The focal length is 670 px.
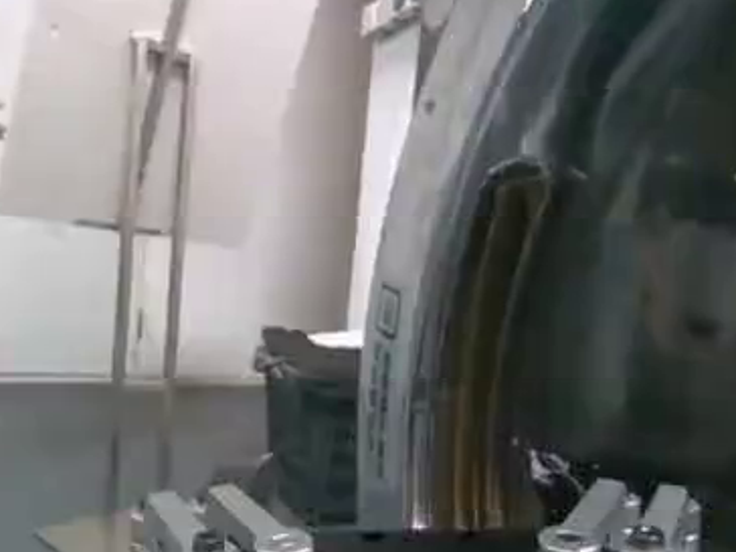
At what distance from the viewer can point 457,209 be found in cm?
27.7

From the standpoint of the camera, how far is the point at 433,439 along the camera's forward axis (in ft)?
0.956

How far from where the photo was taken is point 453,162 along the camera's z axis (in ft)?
0.901

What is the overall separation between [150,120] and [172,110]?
5.3 centimetres

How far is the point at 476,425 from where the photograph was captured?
0.963ft

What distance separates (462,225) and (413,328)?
0.049 meters

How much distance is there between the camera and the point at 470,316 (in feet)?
0.944

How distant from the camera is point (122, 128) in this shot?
1411 mm

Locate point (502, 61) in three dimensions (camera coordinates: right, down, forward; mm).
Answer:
(51, -81, 258)

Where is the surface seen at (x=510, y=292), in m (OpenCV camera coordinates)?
(0.062, 0.007, 0.289)

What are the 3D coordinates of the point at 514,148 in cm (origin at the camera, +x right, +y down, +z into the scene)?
(5.9, -5.1, 27.1)

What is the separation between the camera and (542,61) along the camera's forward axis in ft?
0.844

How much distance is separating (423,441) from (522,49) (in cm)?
16.5

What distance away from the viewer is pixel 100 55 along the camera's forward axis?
135.1 centimetres

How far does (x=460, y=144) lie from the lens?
27.3 cm
